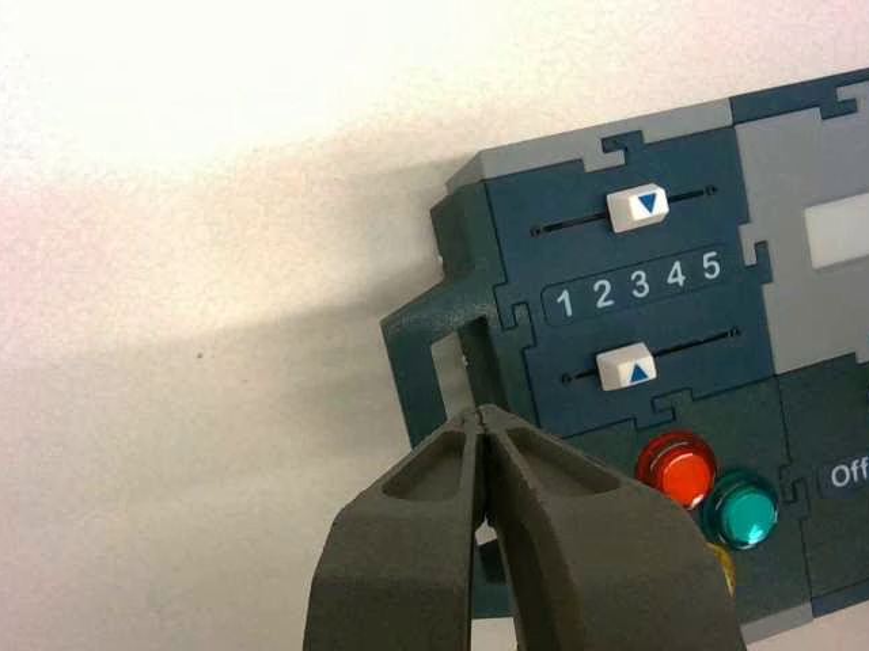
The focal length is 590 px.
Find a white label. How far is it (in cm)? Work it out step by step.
Position in the image: (861, 225)
Edge pixels: (853, 195), (868, 255)
Size in pixels = √((868 - 853)² + (255 - 195)²) = 62 px
Physical size ≈ 2.6 cm
Distance from the camera = focal length · physical size / size in pixels = 590 · 2.6 / 62 = 24.7 cm
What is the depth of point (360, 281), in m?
0.293
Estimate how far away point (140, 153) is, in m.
0.274
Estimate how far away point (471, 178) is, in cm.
22.4
